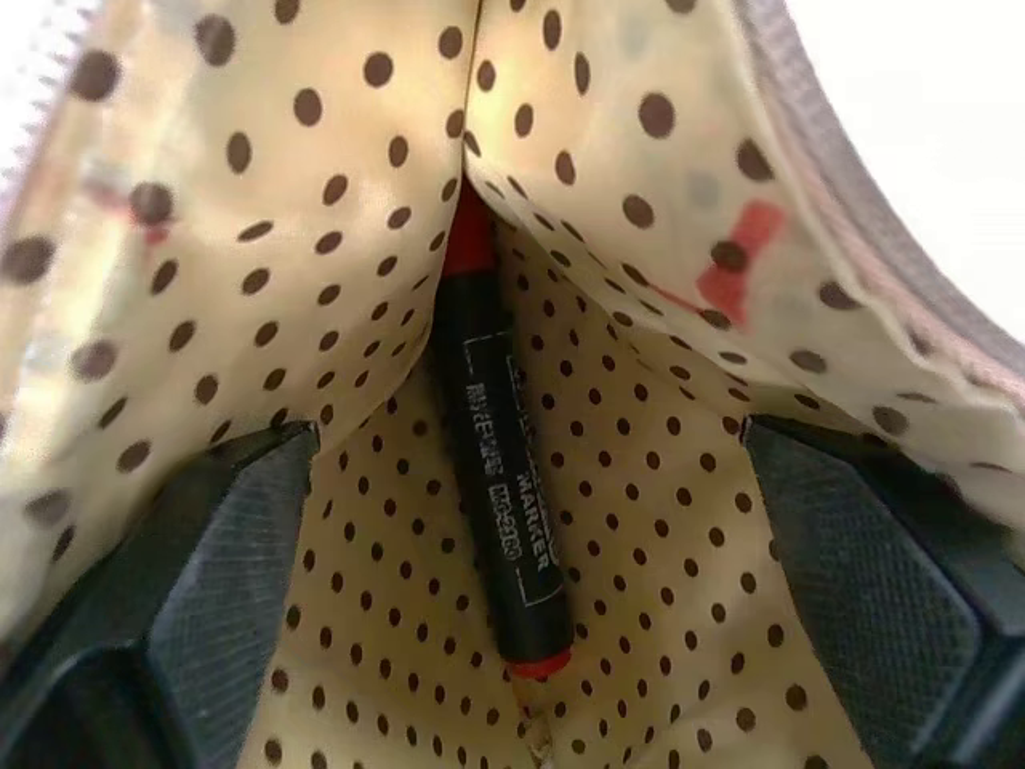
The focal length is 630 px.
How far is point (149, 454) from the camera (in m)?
0.071
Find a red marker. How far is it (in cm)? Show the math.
Location: (495, 513)
Endpoints: (452, 441), (525, 426)
Size in pixels = √((525 - 452)² + (441 - 426)²) = 75 px
Real size ≈ 1.7 cm
Distance = focal length × real size / size in pixels = 630 × 1.7 / 75 = 14.3 cm
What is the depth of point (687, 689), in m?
0.126
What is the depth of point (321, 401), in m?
0.098
